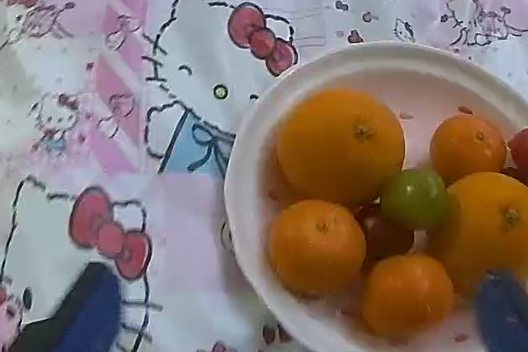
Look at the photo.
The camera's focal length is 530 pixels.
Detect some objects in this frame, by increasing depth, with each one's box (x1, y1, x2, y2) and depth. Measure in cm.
1. orange fruit: [360, 254, 455, 341], 22.1 cm
2. orange fruit: [266, 199, 367, 297], 22.6 cm
3. green tomato: [380, 168, 449, 229], 23.5 cm
4. orange fruit: [276, 88, 405, 209], 24.3 cm
5. red tomato: [356, 203, 415, 268], 25.1 cm
6. orange fruit: [430, 113, 508, 185], 27.4 cm

